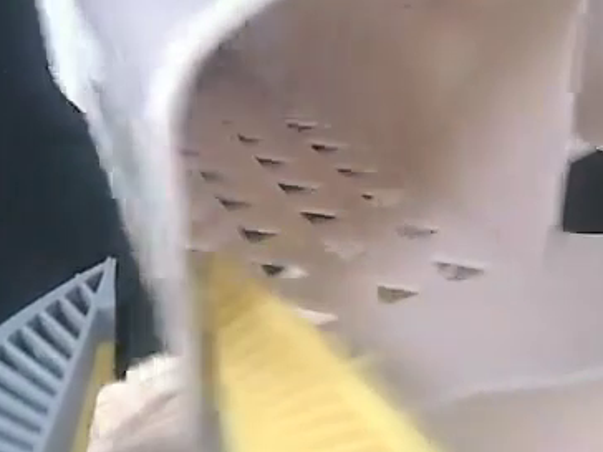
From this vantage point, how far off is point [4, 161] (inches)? 10.0in or so.
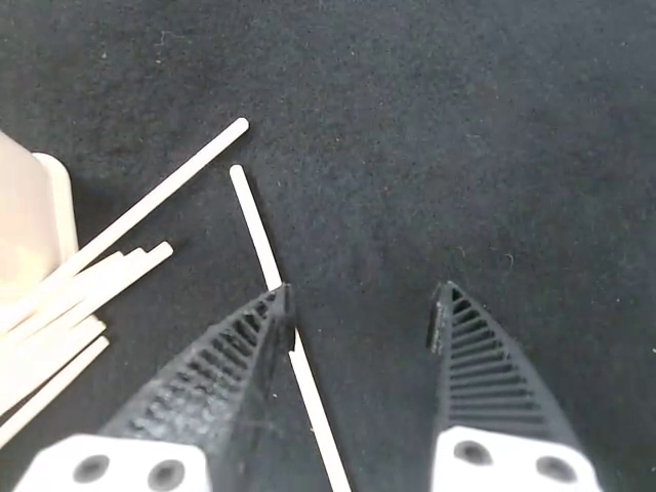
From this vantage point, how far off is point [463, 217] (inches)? 7.3in or so.
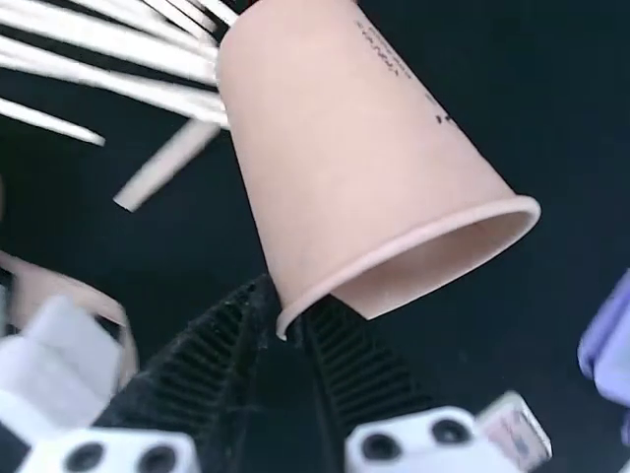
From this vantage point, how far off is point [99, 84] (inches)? 7.5in or so.
